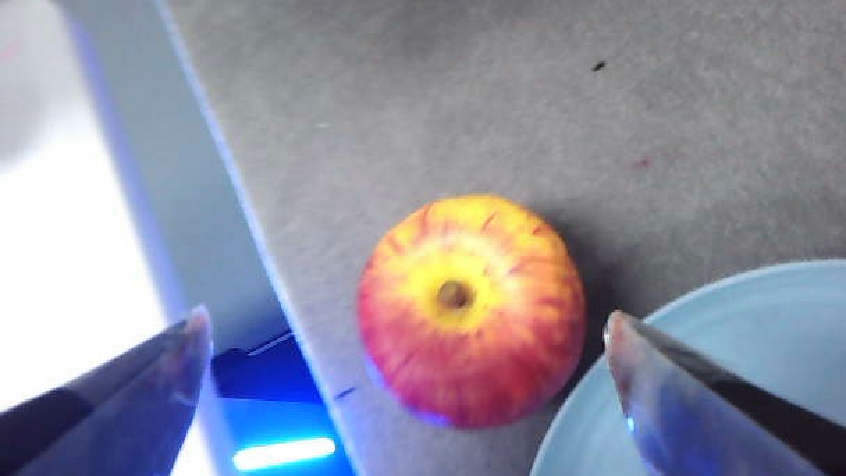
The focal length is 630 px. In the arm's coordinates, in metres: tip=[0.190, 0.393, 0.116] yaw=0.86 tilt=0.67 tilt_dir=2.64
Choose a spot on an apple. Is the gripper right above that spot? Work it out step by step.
Apple: pixel (471, 308)
Spot straight below the gripper: (435, 346)
Error right in the picture: about 0.009 m
Error up in the picture: about 0.011 m
Picture right, in the arm's axes = (cos(yaw), sin(yaw)) = (cos(0.86), sin(0.86)) = (0.652, 0.758)
Picture up, in the arm's axes = (-sin(yaw), cos(yaw)) = (-0.758, 0.652)
Move = error right * picture right + error up * picture up = 0.009 * (0.652, 0.758) + 0.011 * (-0.758, 0.652) = (-0.002, 0.014) m
Goal = tip + move = (0.190, 0.393) + (-0.002, 0.014) = (0.188, 0.407) m
Length of the move = sqrt((-0.002)^2 + 0.014^2) = 0.014 m
Lined up (within 0.02 m)? 0.014 < 0.02, so yes
